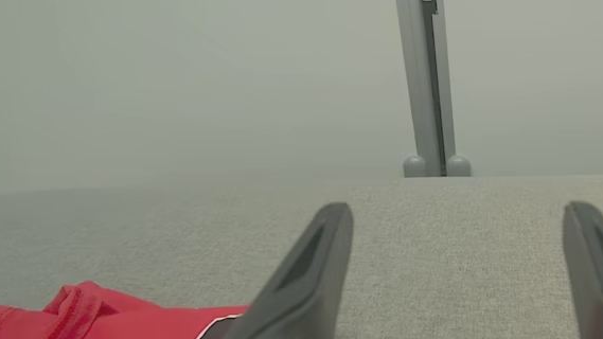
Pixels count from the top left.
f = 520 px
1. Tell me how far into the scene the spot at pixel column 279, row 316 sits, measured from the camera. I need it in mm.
About 81 millimetres
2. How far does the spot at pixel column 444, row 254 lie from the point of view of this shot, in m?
About 0.380 metres
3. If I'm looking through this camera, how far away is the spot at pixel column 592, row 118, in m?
About 0.708 metres
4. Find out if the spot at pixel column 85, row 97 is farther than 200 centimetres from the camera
Nope
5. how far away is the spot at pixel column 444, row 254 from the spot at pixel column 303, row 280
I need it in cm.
About 31.4 centimetres
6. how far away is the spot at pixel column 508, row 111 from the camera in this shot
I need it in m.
About 0.756 metres
